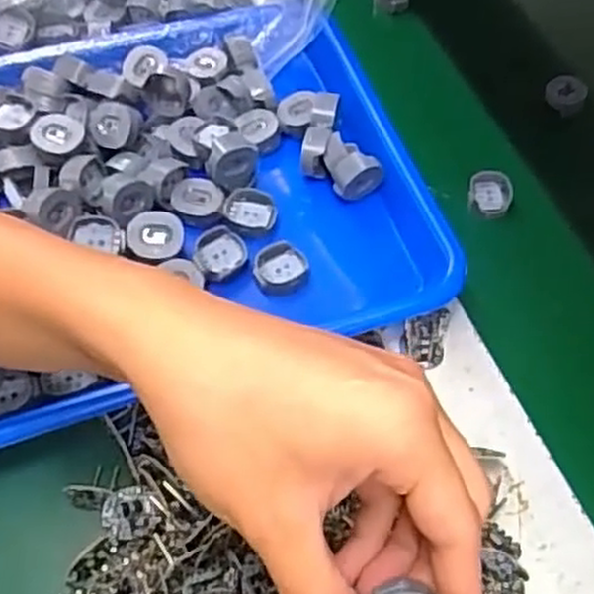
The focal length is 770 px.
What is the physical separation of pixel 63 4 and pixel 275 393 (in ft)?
1.273

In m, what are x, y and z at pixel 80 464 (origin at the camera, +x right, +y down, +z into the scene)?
(-0.100, 0.078, 0.371)

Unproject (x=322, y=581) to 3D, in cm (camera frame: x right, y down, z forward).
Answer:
(0.8, 8.5, 22.8)

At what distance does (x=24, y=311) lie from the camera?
0.263 m

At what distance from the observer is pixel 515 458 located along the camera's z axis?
36.5 centimetres

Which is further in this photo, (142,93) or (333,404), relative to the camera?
(142,93)

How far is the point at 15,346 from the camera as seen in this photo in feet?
0.914

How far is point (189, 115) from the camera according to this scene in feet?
1.528

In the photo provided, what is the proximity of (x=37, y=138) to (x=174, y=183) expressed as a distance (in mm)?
75

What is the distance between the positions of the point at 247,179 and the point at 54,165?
0.338ft

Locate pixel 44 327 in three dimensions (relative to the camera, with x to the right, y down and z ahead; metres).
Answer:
(-0.082, 0.010, 0.262)

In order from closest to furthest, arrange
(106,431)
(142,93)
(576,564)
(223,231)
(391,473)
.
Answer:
(391,473) < (576,564) < (106,431) < (223,231) < (142,93)

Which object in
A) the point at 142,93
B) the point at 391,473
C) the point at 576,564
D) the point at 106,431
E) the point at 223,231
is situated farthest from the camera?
the point at 142,93

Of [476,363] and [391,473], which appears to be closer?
[391,473]

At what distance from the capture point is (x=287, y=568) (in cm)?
22.9

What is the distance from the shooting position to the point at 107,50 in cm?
48.8

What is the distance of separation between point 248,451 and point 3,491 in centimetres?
18.8

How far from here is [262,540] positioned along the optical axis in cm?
22.8

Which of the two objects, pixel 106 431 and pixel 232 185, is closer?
pixel 106 431

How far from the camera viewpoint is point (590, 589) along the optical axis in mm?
329

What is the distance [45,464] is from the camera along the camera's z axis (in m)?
0.370

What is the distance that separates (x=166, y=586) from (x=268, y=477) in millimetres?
140

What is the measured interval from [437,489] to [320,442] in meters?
0.037
